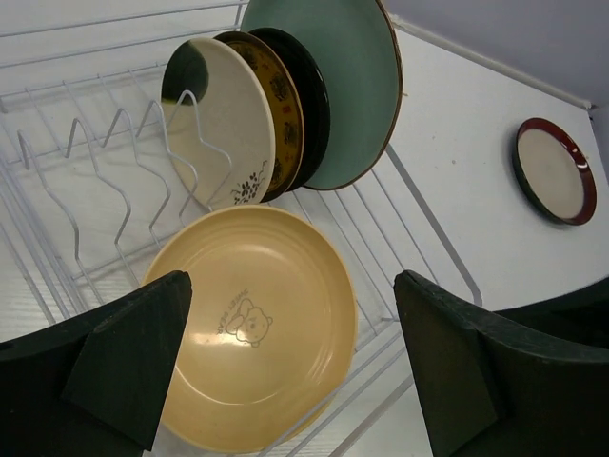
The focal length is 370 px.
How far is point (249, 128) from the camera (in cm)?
29.4
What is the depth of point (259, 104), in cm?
27.9
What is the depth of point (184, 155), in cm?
36.4
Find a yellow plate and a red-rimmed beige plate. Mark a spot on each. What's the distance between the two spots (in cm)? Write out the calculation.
Yellow plate: pixel (271, 330), depth ≈ 32.9 cm
Red-rimmed beige plate: pixel (555, 178), depth ≈ 65.5 cm
Difference in the image plane ≈ 50.7 cm
Depth difference = 65.5 - 32.9 = 32.6 cm
Distance = sqrt(difference in the image plane^2 + depth difference^2) = sqrt(50.7^2 + 32.6^2) = 60.3 cm
